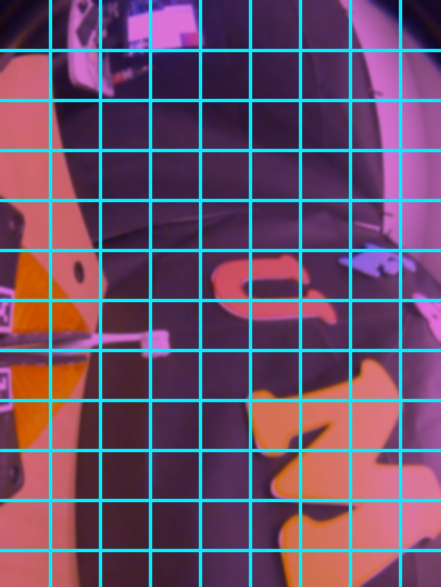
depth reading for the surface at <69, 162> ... 89cm
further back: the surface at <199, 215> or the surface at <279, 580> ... the surface at <199, 215>
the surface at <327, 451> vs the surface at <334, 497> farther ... the surface at <327, 451>
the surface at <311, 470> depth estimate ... 32cm
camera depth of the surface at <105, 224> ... 90cm
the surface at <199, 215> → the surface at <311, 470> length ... 87cm
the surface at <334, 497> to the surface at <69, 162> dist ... 134cm
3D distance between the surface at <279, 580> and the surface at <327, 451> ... 20cm
